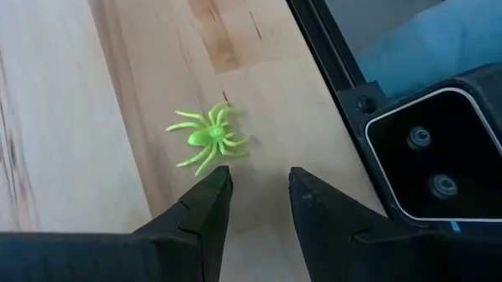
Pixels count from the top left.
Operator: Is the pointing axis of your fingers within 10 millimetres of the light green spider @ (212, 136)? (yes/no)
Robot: no
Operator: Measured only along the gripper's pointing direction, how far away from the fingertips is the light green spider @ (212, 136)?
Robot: 11 millimetres
